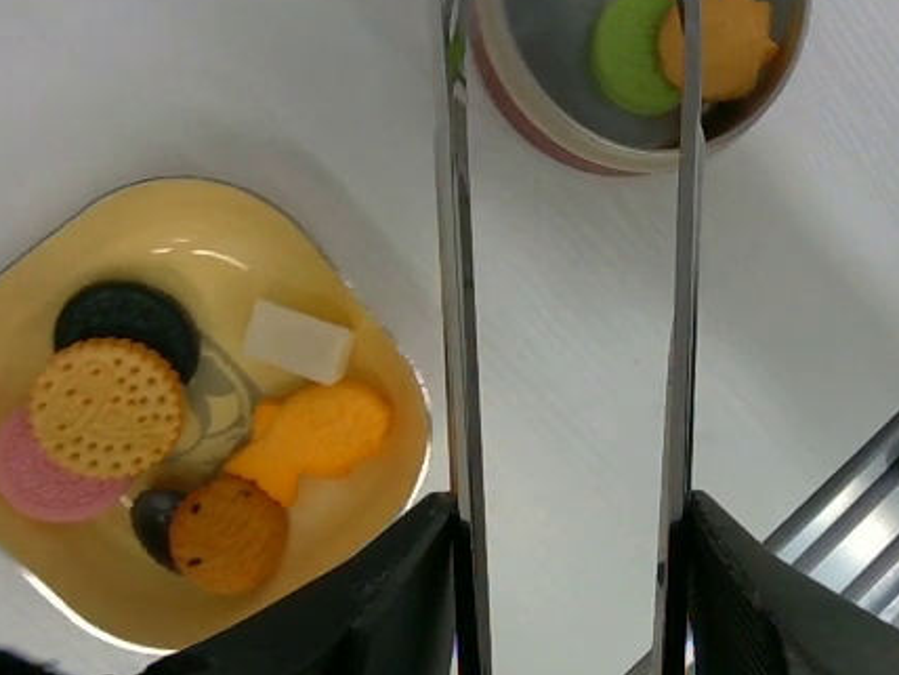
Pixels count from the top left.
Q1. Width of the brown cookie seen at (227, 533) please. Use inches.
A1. 1.7 in.

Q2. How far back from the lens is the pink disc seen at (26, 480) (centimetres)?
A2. 27.5 cm.

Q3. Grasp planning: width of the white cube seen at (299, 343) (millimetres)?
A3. 21 mm.

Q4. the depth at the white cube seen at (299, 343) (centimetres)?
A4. 28.8 cm.

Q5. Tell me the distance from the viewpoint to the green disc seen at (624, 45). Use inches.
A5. 11.9 in.

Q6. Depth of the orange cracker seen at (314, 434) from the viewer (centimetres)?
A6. 29.9 cm.

